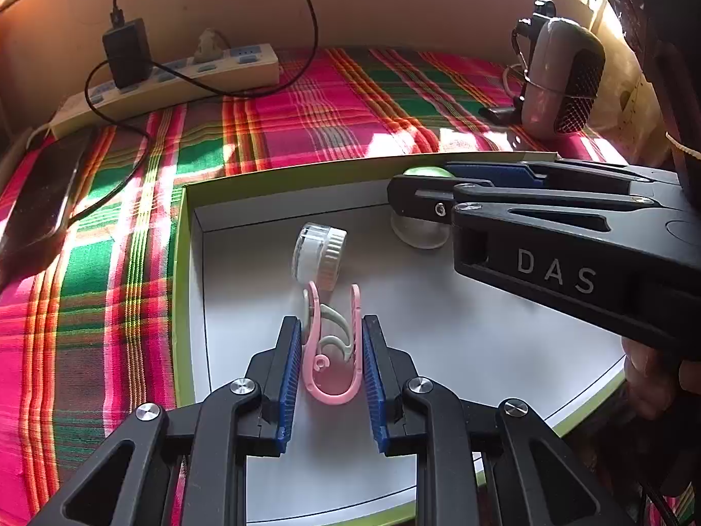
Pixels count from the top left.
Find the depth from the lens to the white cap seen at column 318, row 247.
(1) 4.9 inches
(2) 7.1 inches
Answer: 1
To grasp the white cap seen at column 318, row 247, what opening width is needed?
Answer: 0.8 inches
